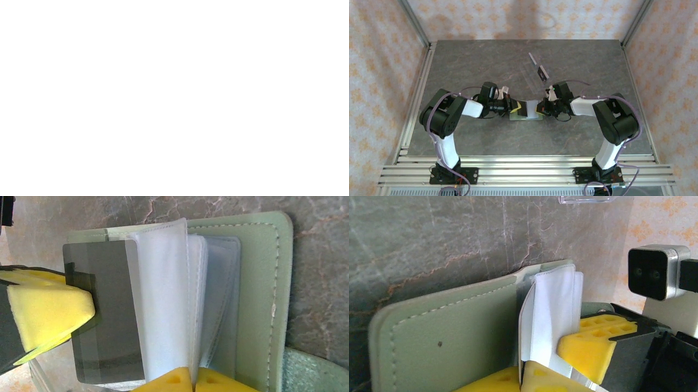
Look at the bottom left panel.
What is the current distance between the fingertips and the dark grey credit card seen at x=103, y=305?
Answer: around 0.070 m
